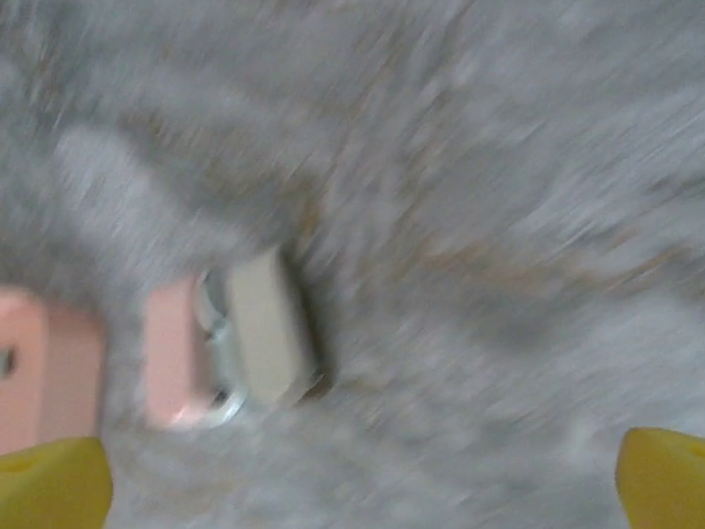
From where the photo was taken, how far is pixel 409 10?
24.8cm

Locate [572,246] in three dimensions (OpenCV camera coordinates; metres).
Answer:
(0.088, -0.007, 0.212)

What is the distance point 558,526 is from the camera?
0.650 feet

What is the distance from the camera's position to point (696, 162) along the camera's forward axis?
203mm

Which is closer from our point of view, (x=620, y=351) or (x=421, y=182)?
(x=620, y=351)

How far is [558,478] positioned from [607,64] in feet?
0.552

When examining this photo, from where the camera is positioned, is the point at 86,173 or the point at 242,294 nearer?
the point at 242,294

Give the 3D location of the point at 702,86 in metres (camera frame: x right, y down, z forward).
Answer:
(0.140, -0.071, 0.207)

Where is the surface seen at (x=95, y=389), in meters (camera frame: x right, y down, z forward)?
(-0.128, 0.062, 0.265)

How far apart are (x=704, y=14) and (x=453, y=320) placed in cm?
16.1

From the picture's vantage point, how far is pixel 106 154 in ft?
0.938

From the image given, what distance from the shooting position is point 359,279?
9.26 inches

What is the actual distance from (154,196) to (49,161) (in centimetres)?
7.6

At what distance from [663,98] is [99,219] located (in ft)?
0.892

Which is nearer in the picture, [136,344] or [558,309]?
[558,309]

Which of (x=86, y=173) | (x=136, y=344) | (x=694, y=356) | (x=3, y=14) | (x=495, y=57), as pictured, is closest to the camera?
(x=694, y=356)

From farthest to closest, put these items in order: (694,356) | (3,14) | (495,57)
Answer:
(3,14) > (495,57) > (694,356)

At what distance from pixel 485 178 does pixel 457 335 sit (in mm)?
68

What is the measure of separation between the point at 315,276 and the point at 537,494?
126 mm

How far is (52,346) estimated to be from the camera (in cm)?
24.2

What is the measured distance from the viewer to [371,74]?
0.249 m

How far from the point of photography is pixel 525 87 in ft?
0.745

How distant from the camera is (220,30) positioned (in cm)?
27.7
